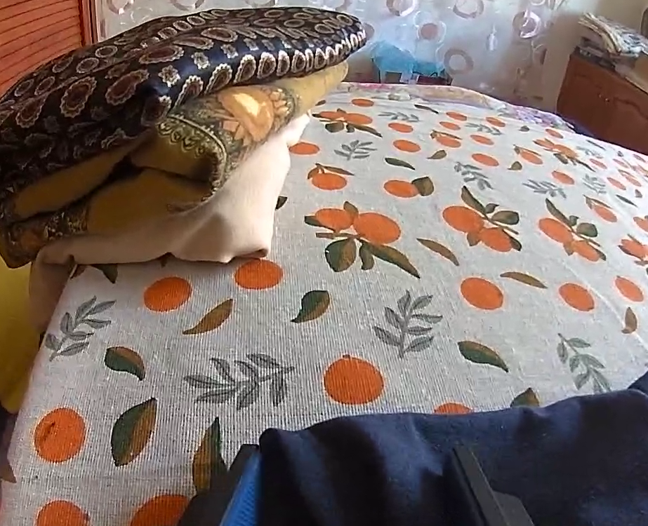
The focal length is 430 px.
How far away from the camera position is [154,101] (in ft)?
0.39

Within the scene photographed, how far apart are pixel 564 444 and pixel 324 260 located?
4.78 inches

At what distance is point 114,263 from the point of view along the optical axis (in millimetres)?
180

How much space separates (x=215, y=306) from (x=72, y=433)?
0.07 meters

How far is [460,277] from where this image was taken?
19.0cm

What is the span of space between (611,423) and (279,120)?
0.585ft

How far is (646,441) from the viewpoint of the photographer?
99 mm

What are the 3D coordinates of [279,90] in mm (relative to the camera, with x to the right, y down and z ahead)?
(-22, -82, 193)

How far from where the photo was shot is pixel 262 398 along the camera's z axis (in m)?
0.13

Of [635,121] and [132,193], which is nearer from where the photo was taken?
[132,193]

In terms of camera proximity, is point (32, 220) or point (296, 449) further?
point (32, 220)

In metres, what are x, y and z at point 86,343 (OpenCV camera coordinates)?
(-0.090, 0.026, 0.145)

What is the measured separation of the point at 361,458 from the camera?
0.10m

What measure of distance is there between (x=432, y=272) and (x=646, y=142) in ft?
6.12

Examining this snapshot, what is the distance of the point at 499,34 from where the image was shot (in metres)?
1.78

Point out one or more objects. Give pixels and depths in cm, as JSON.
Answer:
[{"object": "navy blue garment", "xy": [611, 513], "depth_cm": 8.5}, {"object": "orange-print cover", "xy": [436, 273], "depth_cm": 18.9}]

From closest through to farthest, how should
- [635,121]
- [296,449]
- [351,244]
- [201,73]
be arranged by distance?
[296,449]
[201,73]
[351,244]
[635,121]

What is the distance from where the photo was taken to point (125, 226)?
159mm
